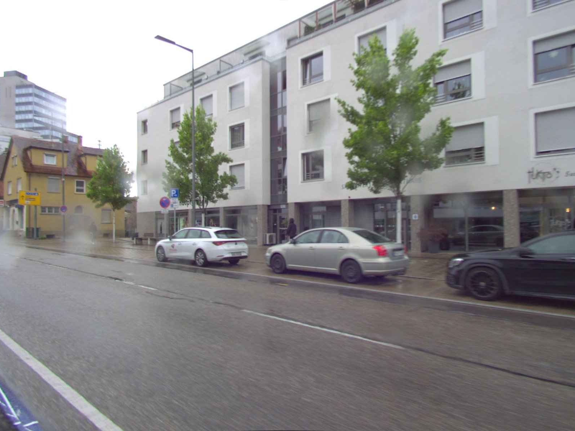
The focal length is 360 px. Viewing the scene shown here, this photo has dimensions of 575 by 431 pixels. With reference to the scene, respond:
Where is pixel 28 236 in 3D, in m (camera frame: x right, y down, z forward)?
(-26.31, 2.06, 36.35)

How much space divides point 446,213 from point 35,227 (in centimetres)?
3882

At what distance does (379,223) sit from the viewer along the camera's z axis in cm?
2049

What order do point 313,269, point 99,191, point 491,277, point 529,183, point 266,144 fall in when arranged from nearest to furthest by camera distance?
point 491,277, point 313,269, point 529,183, point 266,144, point 99,191

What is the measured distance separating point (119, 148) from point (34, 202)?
10.0m

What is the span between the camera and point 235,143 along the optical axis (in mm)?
27551

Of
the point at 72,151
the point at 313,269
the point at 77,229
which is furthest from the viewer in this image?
the point at 72,151

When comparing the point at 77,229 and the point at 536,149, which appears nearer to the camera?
the point at 536,149

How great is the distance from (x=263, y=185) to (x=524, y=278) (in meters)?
19.9

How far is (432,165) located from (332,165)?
781 cm

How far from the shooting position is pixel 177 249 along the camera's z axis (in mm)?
13837

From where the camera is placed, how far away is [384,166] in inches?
572

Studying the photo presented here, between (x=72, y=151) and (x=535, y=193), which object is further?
(x=72, y=151)

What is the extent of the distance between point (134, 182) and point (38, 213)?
14167 millimetres

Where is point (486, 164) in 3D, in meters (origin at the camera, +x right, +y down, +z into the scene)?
(8.94, -2.21, 16.12)

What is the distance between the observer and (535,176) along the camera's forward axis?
14.9 meters

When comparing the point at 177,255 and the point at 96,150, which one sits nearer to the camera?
the point at 177,255

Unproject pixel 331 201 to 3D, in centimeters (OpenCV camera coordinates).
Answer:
(281, -83, 2255)

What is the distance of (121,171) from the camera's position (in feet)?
105

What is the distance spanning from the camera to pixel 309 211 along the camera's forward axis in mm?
23830

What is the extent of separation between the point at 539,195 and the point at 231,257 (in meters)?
13.7

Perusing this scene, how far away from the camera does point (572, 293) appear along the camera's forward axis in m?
6.40

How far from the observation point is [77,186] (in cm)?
4022
